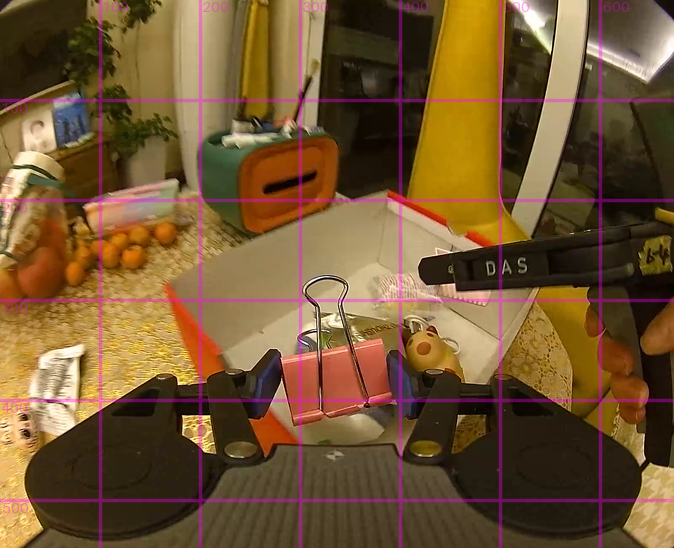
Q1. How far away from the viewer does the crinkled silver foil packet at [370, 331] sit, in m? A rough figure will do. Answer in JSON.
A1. {"value_m": 0.25}

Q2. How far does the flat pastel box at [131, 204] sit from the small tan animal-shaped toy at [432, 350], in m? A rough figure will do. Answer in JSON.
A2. {"value_m": 0.50}

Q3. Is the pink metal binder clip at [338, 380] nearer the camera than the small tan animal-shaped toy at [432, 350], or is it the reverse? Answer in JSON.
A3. {"value": "pink metal binder clip"}

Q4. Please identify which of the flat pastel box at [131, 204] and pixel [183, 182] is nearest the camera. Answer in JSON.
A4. {"value": "flat pastel box at [131, 204]"}

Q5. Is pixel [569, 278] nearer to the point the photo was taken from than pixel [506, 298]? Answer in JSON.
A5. {"value": true}

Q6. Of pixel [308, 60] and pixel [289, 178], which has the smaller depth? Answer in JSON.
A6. {"value": "pixel [289, 178]"}

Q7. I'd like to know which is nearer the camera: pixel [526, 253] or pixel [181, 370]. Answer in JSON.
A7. {"value": "pixel [526, 253]"}

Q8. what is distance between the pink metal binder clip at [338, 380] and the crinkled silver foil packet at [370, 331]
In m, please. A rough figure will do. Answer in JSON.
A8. {"value_m": 0.12}

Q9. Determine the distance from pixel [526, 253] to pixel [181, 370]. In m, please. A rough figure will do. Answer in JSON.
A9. {"value_m": 0.30}

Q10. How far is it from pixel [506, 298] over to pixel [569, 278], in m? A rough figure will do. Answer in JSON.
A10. {"value_m": 0.24}

